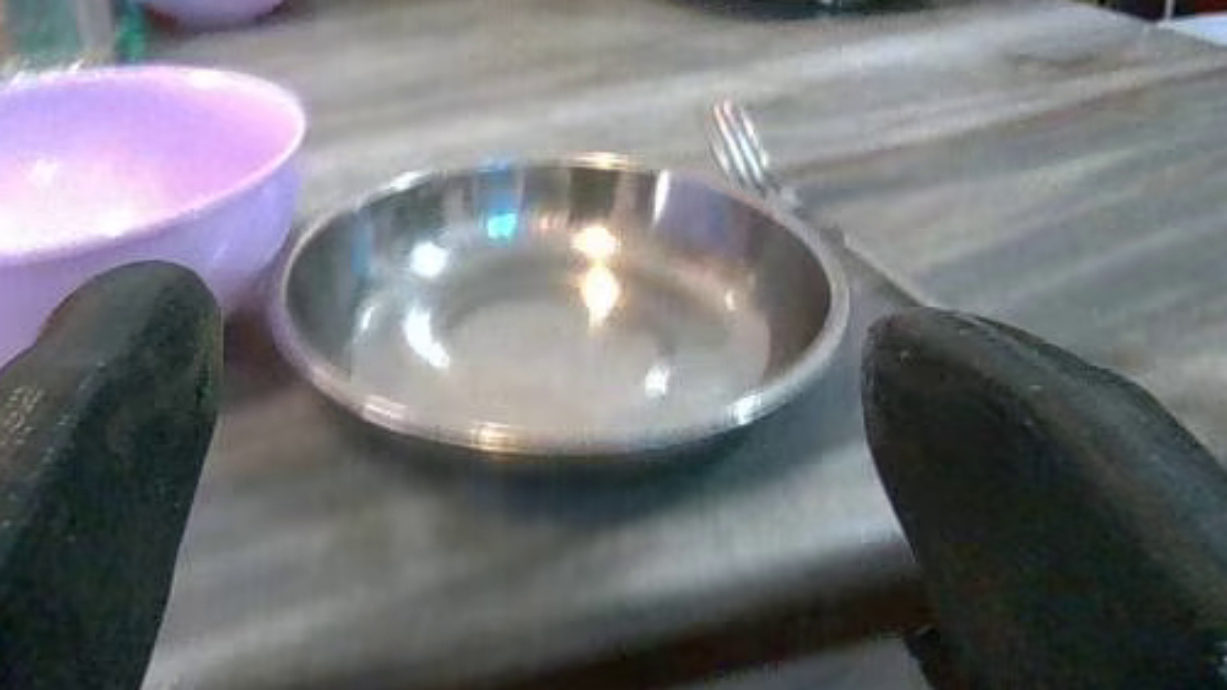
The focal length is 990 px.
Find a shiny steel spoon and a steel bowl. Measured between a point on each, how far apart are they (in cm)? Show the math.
Shiny steel spoon: at (739, 151), depth ~ 41.9 cm
Steel bowl: at (585, 310), depth ~ 30.5 cm
Offset across the image ~ 10.1 cm
Depth offset = 41.9 - 30.5 = 11.4 cm
Distance = sqrt(offset across the image**2 + depth offset**2) = sqrt(10.1**2 + 11.4**2) = 15.2 cm
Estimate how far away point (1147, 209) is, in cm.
36.1
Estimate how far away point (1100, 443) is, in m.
0.070
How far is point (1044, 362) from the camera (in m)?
0.081
